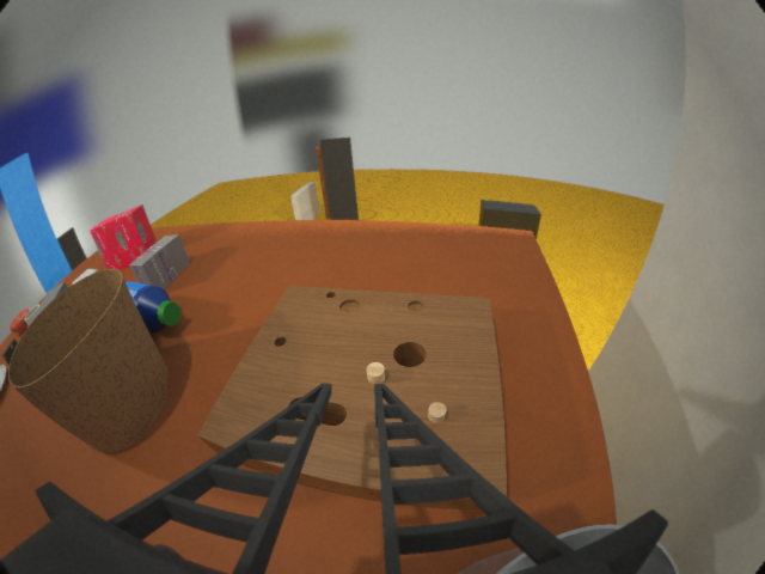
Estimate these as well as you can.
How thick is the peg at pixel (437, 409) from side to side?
0.01 m.
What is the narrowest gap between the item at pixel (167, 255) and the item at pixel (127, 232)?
0.11 m.
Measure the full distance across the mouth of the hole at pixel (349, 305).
0.02 m.
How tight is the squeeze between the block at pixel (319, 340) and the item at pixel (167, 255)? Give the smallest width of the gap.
0.27 m.
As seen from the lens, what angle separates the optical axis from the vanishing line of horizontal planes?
36°.
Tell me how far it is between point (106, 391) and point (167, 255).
0.31 m.
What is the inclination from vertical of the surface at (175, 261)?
0°.
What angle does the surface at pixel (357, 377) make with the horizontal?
0°.
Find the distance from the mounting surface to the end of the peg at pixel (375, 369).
0.01 m.
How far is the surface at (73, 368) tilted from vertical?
4°.
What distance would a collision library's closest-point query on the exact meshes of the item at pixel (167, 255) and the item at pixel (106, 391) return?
0.13 m.
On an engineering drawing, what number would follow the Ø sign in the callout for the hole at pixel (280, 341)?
0.01 m.
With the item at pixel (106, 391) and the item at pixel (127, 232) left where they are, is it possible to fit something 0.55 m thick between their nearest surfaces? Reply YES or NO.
NO.
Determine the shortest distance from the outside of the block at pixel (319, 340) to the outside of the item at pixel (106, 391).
0.09 m.
